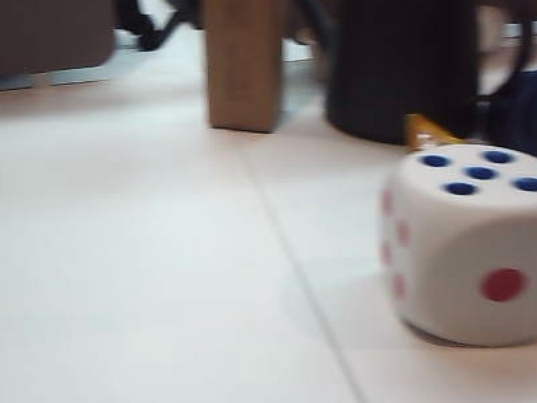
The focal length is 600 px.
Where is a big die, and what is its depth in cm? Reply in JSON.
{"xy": [481, 245], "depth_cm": 28.4}
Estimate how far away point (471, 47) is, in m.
0.51
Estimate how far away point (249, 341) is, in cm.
33.2
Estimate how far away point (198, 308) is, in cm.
35.9
